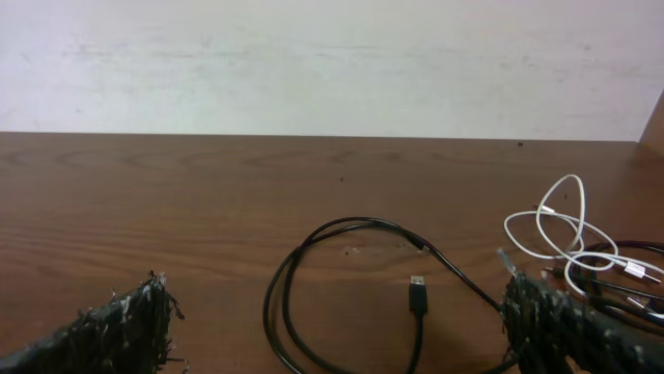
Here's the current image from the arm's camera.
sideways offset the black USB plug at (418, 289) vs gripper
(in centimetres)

8 cm right

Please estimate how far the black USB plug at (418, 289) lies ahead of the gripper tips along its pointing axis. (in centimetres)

about 17 cm

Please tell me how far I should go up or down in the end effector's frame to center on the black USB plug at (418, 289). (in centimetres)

14 cm down

